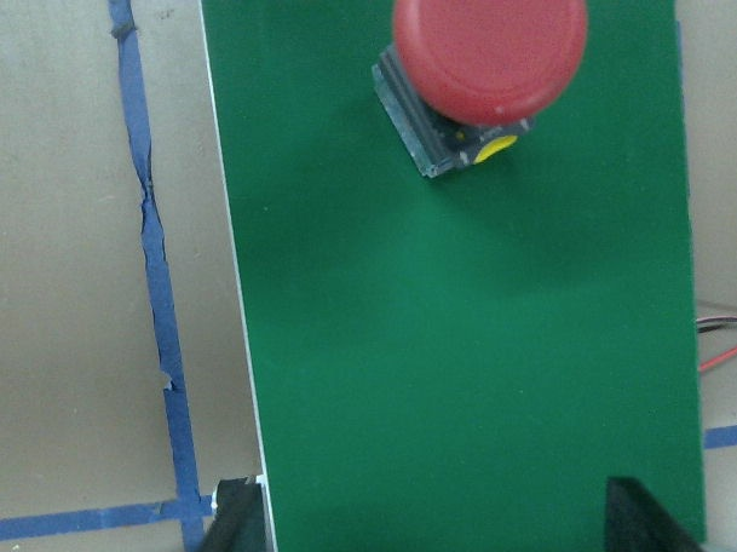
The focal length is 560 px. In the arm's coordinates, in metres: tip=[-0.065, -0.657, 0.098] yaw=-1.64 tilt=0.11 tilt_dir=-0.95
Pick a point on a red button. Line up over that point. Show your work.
Red button: pixel (488, 61)
Spot straight below the gripper: (418, 460)
Offset right in the image ≈ 0.007 m
Offset up in the image ≈ 0.105 m
Image right, in the arm's axes = (cos(yaw), sin(yaw)) = (cos(-1.64), sin(-1.64)) = (-0.069, -0.998)
Image up, in the arm's axes = (-sin(yaw), cos(yaw)) = (0.998, -0.069)
Move = offset right · image right + offset up · image up = 0.007 · (-0.069, -0.998) + 0.105 · (0.998, -0.069) = (0.104, -0.014) m
New position = tip + move = (-0.065, -0.657) + (0.104, -0.014) = (0.039, -0.671) m
Distance to move = √(0.104² + (-0.014)²) = 0.105 m
Already lined up (within 0.02 m)? 0.105 ≥ 0.02, so no
